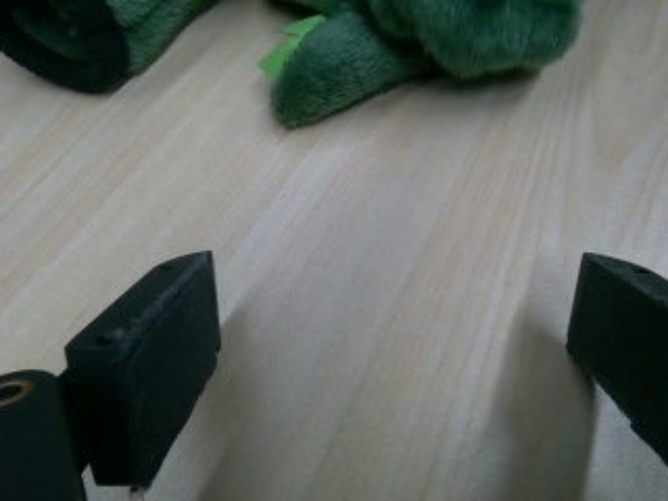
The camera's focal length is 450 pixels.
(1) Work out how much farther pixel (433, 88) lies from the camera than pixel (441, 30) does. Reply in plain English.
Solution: Around 0.022 m deeper.
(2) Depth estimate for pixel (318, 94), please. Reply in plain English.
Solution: About 0.127 m from the camera.
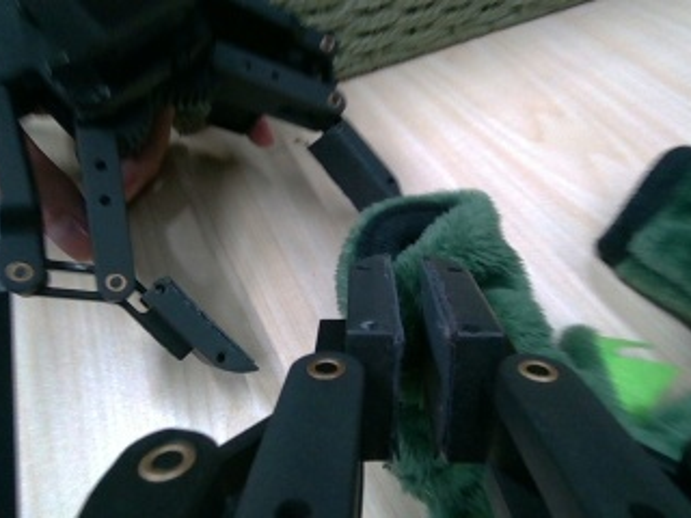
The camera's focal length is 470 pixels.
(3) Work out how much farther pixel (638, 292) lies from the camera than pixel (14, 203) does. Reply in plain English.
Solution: Around 0.039 m deeper.
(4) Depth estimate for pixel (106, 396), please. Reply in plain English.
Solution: About 0.164 m from the camera.
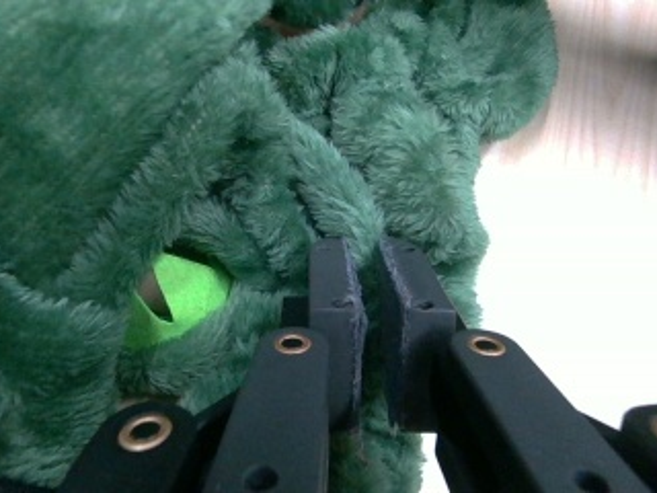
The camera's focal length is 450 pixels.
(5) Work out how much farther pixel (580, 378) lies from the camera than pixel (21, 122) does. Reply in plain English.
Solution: Around 0.049 m deeper.
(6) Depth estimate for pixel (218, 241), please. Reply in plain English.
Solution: About 0.087 m from the camera.
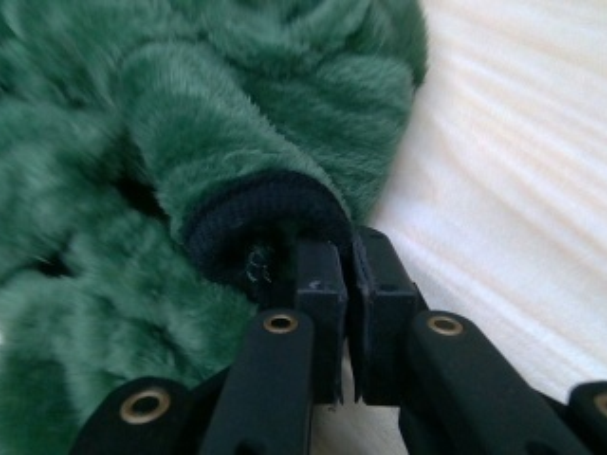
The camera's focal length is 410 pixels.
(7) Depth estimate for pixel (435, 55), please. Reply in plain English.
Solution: About 0.164 m from the camera.
